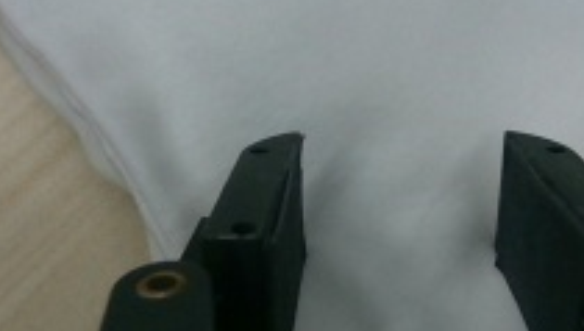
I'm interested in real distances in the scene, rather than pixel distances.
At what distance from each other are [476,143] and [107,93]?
0.236 ft

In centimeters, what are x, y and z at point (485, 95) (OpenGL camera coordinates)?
(4.0, 1.4, -12.1)

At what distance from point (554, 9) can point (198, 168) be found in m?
0.09

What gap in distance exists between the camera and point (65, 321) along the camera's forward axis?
12.2 centimetres

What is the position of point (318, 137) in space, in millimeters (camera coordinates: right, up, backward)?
(5, 5, -115)

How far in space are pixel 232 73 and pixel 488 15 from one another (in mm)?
62

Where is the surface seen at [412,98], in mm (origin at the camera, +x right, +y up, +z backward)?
(25, 14, -122)

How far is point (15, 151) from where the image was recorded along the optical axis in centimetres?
14.3

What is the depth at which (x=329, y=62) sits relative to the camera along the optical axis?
0.13m

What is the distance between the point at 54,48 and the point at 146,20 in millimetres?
20

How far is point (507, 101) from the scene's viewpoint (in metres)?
0.12

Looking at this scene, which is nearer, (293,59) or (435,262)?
(435,262)

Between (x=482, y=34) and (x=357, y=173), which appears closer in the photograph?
(x=357, y=173)

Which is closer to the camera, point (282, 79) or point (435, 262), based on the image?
point (435, 262)

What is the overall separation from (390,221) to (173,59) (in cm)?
5.7

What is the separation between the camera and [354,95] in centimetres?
12.3

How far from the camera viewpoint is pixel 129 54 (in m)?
0.13

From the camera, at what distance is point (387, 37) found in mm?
134

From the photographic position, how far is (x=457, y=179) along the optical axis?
0.358ft

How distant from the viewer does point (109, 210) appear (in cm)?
12.2

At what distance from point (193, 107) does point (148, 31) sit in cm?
2.5
